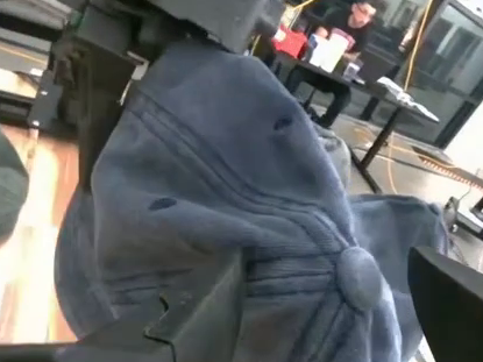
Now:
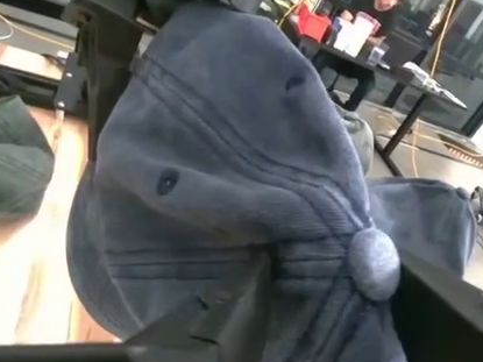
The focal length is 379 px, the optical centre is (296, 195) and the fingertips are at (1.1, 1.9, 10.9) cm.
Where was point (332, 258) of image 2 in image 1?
[322, 273]
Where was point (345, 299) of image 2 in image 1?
[335, 310]
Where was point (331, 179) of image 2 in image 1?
[318, 206]
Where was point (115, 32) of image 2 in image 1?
[108, 67]
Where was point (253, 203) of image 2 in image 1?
[244, 229]
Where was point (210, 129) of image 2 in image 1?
[203, 163]
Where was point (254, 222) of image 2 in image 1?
[244, 245]
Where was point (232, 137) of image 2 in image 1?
[224, 172]
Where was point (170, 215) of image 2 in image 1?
[163, 244]
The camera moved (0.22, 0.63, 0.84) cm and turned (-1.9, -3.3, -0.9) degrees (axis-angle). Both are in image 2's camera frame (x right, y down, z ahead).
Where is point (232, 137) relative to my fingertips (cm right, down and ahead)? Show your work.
In image 1: (224, 172)
Lens distortion: small
Corrected for the turn = (224, 172) rotated by (1.9, 3.3, 0.9) degrees = (247, 159)
Parallax in y = 159 - 137 = 22 px
Pixels from centre = 159 - 195 = -36 px
Depth = (focal length * move down - pixels from centre * move ahead) / parallax = (379 * 0.63 - (-36) * 0.84) / 22 = (238.77 - (-30.24)) / 22 = 269.01 / 22 = 12.2 cm
Right of the camera = (x - centre x) * depth / focal length = (232 - 296) * 12.2 / 379 = -2.1 cm
Down from the camera = (y - centre y) * depth / focal length = (137 - 195) * 12.2 / 379 = -1.9 cm
Offset = (right, down, depth) - fingertips = (-2.1, -1.9, 12.2) - (1.1, 1.9, 10.9) = (-3.2, -3.8, 1.3) cm
Between the fingers? no
